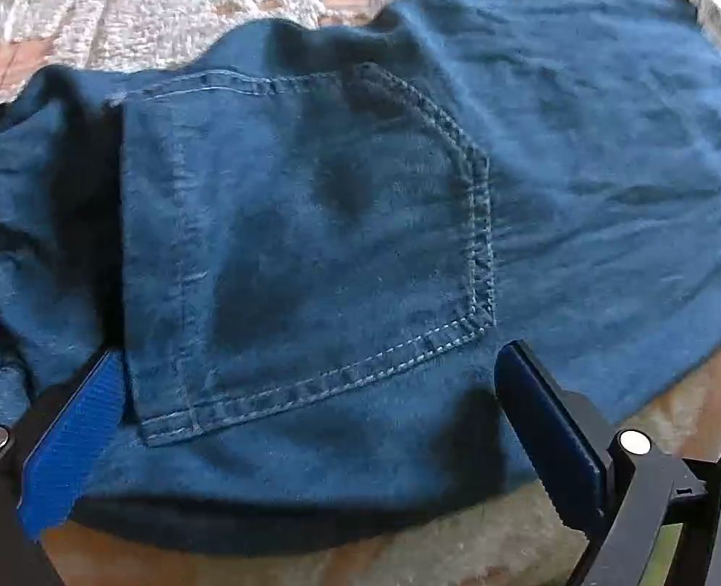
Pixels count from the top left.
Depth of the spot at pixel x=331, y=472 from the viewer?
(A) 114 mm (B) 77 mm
A
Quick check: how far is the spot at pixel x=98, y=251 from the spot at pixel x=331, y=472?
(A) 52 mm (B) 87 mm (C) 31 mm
B
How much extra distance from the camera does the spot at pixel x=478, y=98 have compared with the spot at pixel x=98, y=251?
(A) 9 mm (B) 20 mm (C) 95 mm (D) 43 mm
D
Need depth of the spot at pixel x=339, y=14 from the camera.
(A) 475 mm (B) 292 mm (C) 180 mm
C
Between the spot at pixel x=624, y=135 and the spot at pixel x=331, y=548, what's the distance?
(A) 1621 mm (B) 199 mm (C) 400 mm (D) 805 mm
B
